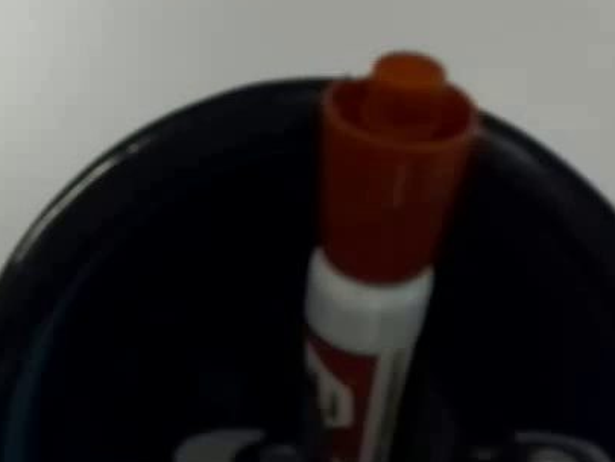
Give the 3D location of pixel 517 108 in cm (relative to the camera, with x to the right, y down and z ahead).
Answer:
(4.6, -2.7, 26.1)

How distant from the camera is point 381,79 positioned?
142mm

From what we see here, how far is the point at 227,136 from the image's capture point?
0.162m

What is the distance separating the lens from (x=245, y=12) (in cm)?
25.2

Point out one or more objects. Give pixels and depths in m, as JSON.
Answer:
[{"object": "marker", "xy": [395, 196], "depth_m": 0.143}]

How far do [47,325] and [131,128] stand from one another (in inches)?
3.71

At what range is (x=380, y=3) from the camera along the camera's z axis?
0.258 metres

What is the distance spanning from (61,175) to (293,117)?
0.091m

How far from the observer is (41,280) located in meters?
0.155

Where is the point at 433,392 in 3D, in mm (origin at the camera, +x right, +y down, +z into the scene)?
(17, 22, 155)

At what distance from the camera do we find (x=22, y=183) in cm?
23.6

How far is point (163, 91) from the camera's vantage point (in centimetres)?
24.5

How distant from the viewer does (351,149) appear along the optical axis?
0.464 feet
